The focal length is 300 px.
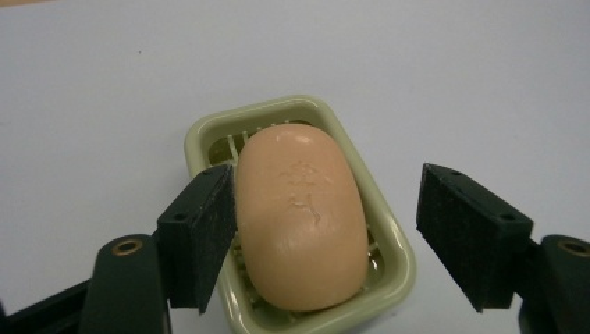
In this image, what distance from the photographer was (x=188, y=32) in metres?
0.252

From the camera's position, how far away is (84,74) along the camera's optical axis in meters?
0.219

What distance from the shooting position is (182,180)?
18.2cm

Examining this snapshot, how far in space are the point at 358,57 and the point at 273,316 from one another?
210 mm

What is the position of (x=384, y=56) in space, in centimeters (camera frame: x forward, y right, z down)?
(25.7, 7.6, -9.5)

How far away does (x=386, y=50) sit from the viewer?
0.261 m

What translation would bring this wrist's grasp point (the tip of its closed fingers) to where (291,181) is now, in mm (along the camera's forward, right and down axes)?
(13, -11, -1)

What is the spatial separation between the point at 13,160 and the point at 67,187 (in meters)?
0.040

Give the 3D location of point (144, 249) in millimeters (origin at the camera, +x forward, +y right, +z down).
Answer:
(64, -32, 18)

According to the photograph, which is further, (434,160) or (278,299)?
(434,160)

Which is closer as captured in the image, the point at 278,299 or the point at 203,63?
the point at 278,299

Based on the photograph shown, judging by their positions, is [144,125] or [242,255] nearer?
[242,255]

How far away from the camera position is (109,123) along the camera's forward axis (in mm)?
199

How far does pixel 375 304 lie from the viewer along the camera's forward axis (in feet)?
0.406

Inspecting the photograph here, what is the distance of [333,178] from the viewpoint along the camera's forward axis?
13.0 centimetres

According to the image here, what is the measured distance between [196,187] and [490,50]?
0.301 m

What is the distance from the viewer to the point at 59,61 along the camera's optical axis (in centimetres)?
22.3

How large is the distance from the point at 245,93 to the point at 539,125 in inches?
8.82

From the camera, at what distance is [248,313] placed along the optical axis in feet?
0.392

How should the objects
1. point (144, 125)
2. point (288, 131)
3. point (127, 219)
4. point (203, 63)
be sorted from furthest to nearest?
point (203, 63) > point (144, 125) > point (127, 219) > point (288, 131)

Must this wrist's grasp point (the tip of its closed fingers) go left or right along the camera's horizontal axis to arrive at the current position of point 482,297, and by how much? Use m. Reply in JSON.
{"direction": "right", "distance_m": 0.034}

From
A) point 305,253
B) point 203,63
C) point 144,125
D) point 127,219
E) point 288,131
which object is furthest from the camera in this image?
point 203,63

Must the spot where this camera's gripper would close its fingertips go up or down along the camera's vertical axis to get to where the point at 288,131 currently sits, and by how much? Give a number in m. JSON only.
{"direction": "up", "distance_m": 0.024}

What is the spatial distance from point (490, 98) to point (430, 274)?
0.526 ft

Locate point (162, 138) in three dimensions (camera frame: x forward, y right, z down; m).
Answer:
(0.196, -0.087, -0.019)

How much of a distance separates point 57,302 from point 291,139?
101 mm

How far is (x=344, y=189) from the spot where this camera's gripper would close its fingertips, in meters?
0.020
